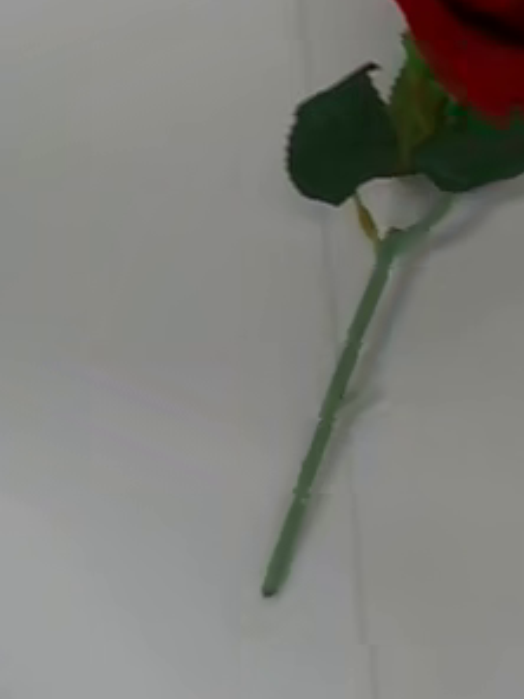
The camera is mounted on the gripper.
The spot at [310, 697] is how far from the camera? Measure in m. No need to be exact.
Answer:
0.39
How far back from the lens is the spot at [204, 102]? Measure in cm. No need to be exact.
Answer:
32
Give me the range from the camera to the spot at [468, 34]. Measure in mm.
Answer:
193
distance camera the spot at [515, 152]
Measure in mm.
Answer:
240
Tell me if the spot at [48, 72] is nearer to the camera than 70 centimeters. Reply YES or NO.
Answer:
YES
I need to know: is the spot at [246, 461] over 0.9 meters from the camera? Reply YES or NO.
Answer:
NO
